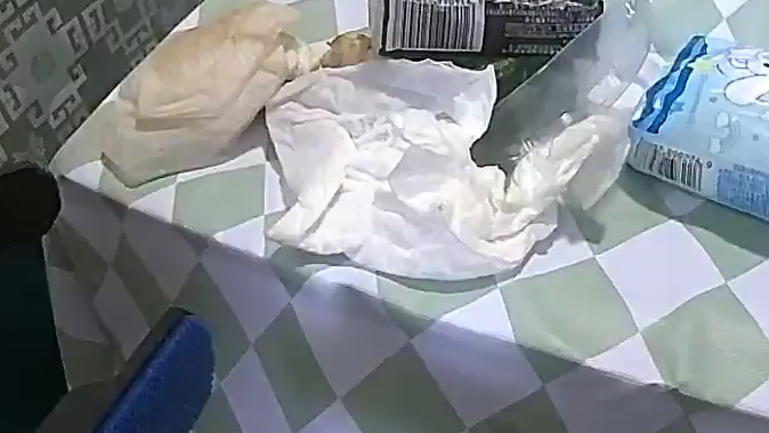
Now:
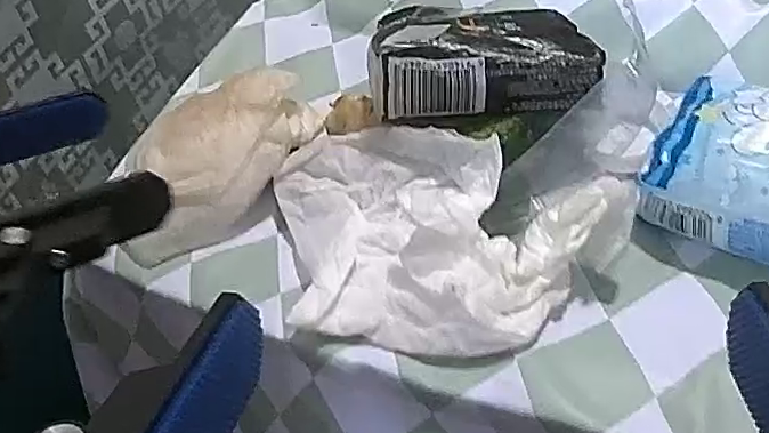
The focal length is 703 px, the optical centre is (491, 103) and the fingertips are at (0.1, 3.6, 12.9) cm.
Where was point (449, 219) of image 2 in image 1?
[440, 140]
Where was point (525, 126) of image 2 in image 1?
[520, 67]
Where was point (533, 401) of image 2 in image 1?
[514, 327]
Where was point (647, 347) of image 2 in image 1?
[633, 286]
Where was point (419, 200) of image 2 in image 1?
[411, 122]
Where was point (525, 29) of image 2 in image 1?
out of view
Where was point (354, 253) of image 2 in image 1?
[341, 177]
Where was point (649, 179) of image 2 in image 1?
[641, 125]
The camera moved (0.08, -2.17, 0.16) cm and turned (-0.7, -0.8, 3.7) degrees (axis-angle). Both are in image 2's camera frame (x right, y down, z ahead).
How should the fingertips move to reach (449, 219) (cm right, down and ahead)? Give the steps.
Match in image 1: (440, 140)
Lens distortion: small
With the camera's turn undone = (440, 140) rotated by (0.7, 0.8, -3.7) degrees = (452, 134)
Shift in y = 134 - 219 = -85 px
Pixels from centre = 134 - 103 = 31 px
Depth = (focal length · move down - pixels from centre · move ahead) / shift = (703 · (-2.17) - 31 · 0.16) / (-85) = (-1525.51 - 4.96) / (-85) = -1530.47 / (-85) = 18.0 cm
Right of the camera = (x - centre x) · depth / focal length = (449 - 491) · 18.0 / 703 = -1.1 cm
Down from the camera = (y - centre y) · depth / focal length = (219 - 103) · 18.0 / 703 = 3.0 cm
From the fingertips = (right, down, depth) - fingertips = (-1.1, 3.0, 18.0) - (0.1, 3.6, 12.9) = (-1.2, -0.6, 5.1) cm
Is that point where the fingertips would close? no
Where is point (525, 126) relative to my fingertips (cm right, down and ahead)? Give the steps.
Match in image 1: (520, 67)
Lens distortion: small
With the camera's turn undone = (520, 67) rotated by (0.7, 0.8, -3.7) degrees = (527, 56)
Shift in y = 56 - 126 = -70 px
Pixels from centre = 56 - 103 = -47 px
Depth = (focal length · move down - pixels from centre · move ahead) / shift = (703 · (-2.17) - (-47) · 0.16) / (-70) = (-1525.51 - (-7.52)) / (-70) = -1517.99 / (-70) = 21.7 cm
Right of the camera = (x - centre x) · depth / focal length = (525 - 491) · 21.7 / 703 = 1.0 cm
Down from the camera = (y - centre y) · depth / focal length = (126 - 103) · 21.7 / 703 = 0.7 cm
From the fingertips = (right, down, depth) - fingertips = (1.0, 0.7, 21.7) - (0.1, 3.6, 12.9) = (0.9, -2.9, 8.8) cm
Is that point where the fingertips would close? no
